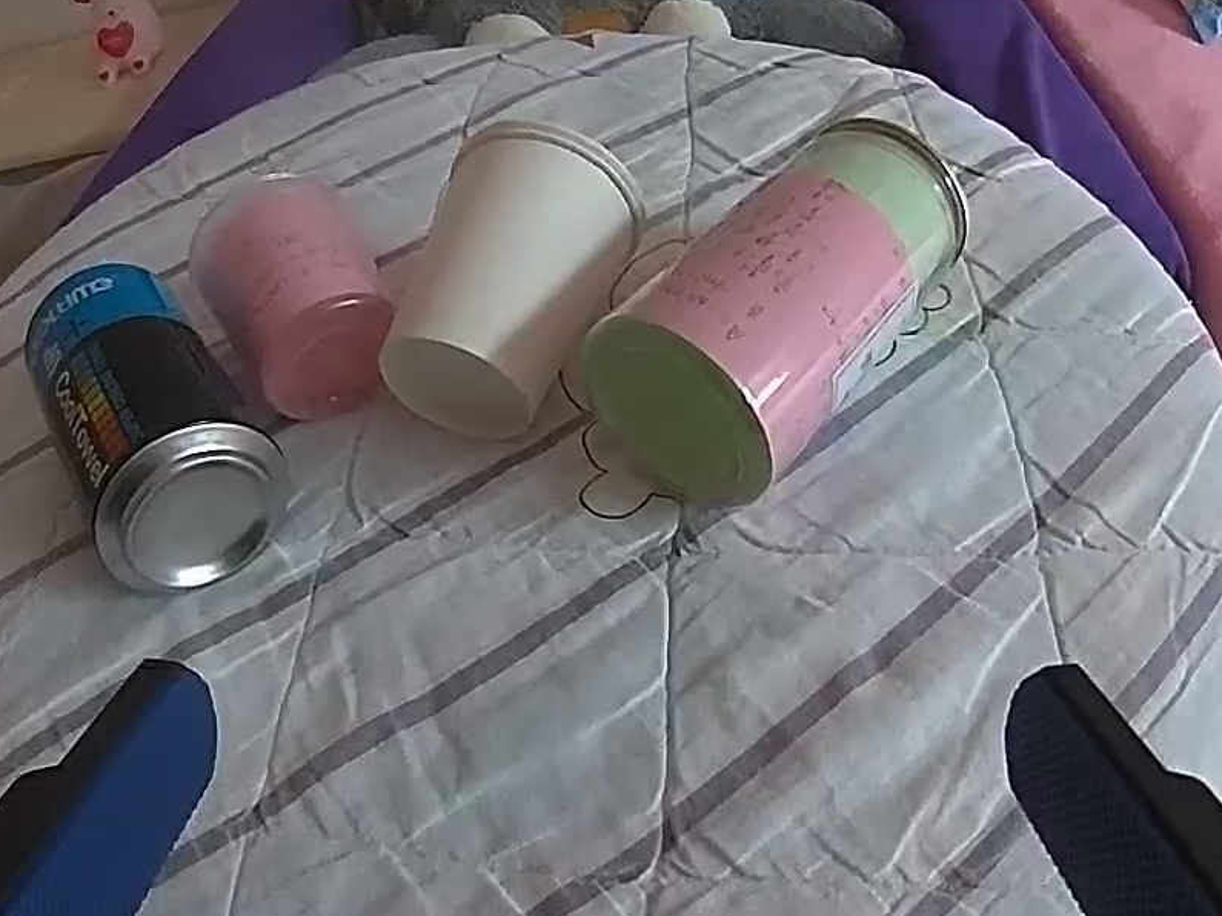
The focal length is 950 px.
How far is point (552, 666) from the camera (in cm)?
25.2
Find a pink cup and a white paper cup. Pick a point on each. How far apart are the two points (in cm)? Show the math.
Pink cup: at (302, 315), depth ~ 29.2 cm
White paper cup: at (508, 283), depth ~ 29.1 cm
Offset across the image ~ 6.7 cm
Depth offset = 29.2 - 29.1 = 0.1 cm
Total distance = sqrt(offset across the image**2 + depth offset**2) = sqrt(6.7**2 + 0.1**2) = 6.7 cm
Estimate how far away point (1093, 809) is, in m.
0.082
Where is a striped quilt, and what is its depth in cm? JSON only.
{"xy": [623, 810], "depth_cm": 22.1}
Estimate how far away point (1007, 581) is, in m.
0.251
